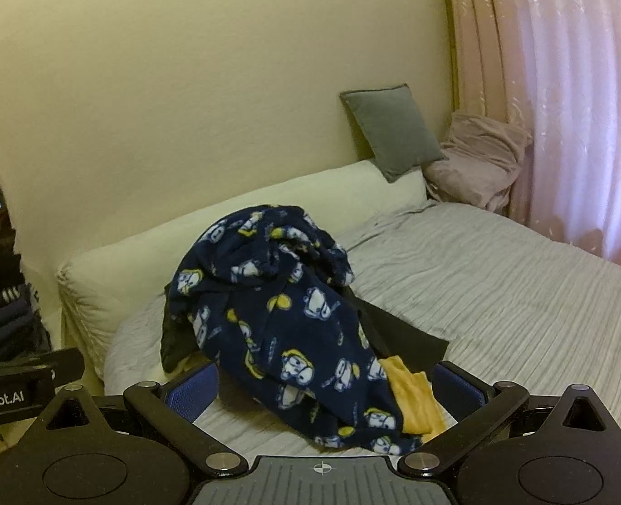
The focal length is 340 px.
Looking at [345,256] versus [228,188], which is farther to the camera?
[228,188]

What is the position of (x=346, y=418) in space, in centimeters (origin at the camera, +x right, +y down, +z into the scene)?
(6.0, 28.1, 52.5)

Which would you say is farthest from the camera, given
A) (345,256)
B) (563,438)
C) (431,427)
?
(345,256)

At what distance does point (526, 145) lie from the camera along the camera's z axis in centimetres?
147.0

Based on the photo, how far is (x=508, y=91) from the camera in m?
1.47

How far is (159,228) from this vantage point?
968 millimetres

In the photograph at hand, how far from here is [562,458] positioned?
0.04m

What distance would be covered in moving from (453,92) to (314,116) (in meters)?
1.08

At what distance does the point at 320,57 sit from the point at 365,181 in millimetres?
561

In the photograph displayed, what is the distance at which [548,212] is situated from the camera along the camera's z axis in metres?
1.51

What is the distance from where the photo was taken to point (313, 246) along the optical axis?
635 mm

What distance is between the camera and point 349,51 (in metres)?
1.29

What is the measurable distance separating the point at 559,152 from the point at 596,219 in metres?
0.40

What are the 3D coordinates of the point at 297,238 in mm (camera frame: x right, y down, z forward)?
(-23, -26, 601)

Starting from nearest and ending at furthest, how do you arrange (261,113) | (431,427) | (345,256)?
(431,427) < (345,256) < (261,113)

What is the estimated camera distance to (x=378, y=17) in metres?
1.32

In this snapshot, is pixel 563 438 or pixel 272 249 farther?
pixel 272 249

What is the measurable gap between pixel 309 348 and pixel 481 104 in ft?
5.92

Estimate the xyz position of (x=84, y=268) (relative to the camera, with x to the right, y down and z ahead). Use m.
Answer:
(-0.650, 0.030, 0.809)

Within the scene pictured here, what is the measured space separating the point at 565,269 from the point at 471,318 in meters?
0.48

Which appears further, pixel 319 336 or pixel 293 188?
pixel 293 188

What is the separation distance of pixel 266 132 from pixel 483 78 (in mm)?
1328

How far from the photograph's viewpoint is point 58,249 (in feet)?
2.76
